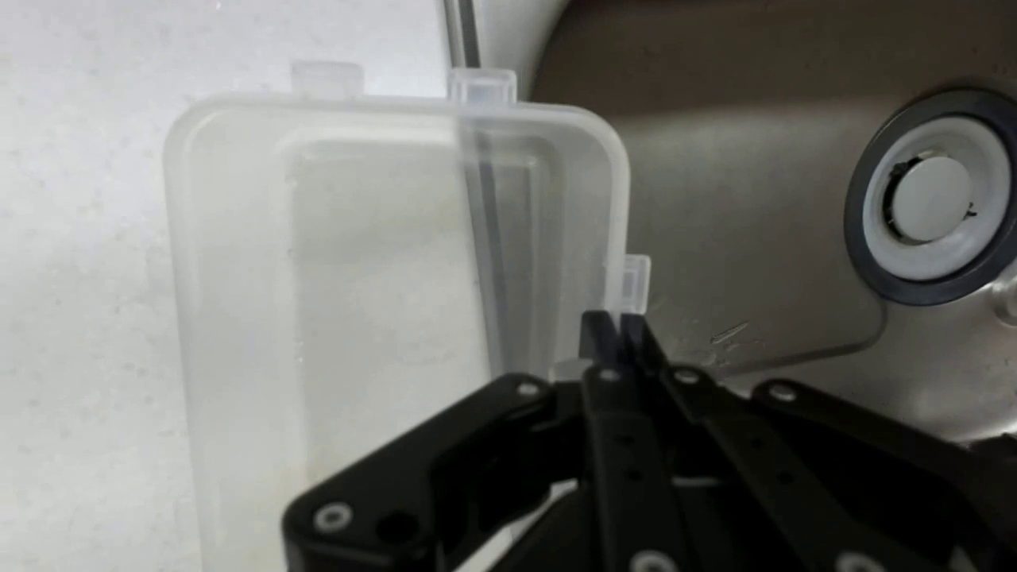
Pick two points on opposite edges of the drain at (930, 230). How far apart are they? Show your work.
Actual size ≈ 18.3 cm
Opposite edges: (930, 97), (930, 304)
Size in the image = 304 − 97 = 207 px
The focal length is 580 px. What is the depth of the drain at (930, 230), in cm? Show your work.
Distance = focal length × actual size / size in the image = 580 × 18.3 / 207 = 51.3 cm
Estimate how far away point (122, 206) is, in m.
0.230
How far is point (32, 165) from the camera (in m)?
0.221
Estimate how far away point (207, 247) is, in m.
0.216
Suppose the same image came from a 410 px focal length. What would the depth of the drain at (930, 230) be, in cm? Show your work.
Distance = focal length × actual size / size in the image = 410 × 18.3 / 207 = 36.2 cm
